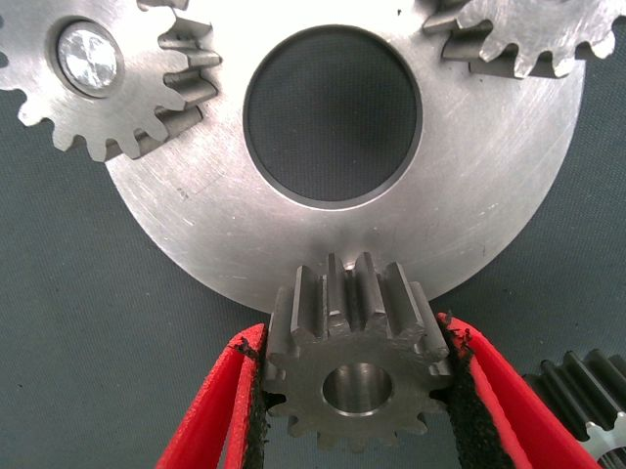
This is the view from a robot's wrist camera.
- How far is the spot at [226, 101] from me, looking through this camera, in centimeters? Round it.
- 10 centimeters.
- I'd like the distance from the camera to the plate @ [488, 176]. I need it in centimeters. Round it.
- 11 centimeters.
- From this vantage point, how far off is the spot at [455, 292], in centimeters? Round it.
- 14 centimeters.
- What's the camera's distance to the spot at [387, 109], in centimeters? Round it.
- 11 centimeters.
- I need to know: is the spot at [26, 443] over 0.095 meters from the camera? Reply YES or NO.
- YES.
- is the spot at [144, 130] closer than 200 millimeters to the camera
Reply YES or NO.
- YES.
